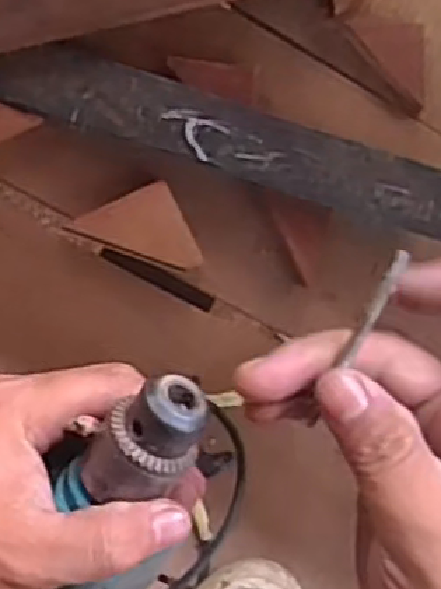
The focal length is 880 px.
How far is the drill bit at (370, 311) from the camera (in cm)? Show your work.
Endpoints: (407, 251), (342, 367)
True size: about 4.0 cm
Size in pixels = sqrt((407 - 342)^2 + (367 - 251)^2) = 133 px
Distance = focal length * true size / size in pixels = 880 * 4.0 / 133 = 26.5 cm
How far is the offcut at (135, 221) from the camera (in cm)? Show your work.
Endpoints: (69, 230), (167, 184)
True size: about 7.6 cm
Size in pixels = sqrt((167 - 69)^2 + (230 - 184)^2) = 108 px
Distance = focal length * true size / size in pixels = 880 * 7.6 / 108 = 61.9 cm
